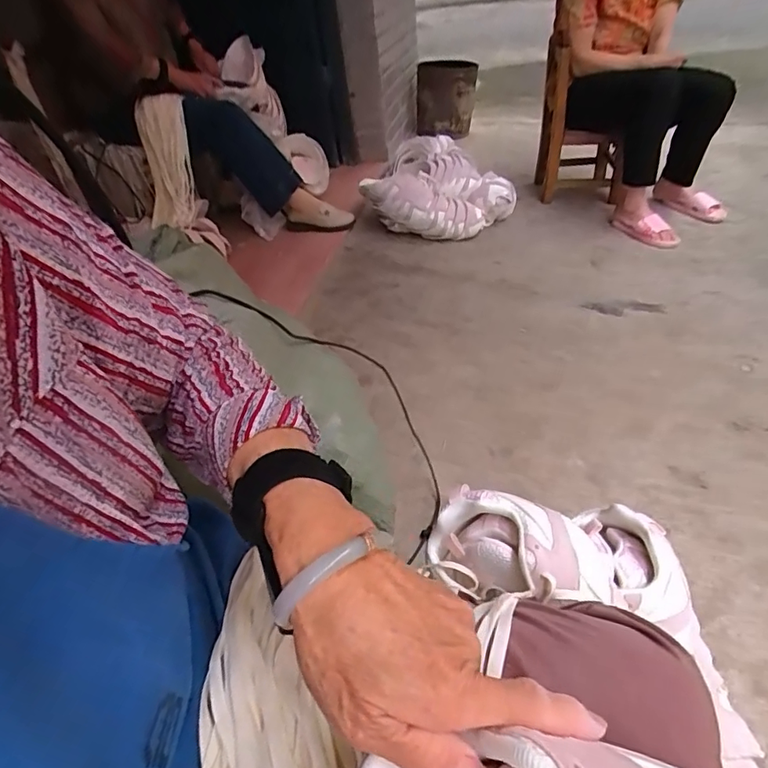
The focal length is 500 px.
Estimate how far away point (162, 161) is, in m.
1.499
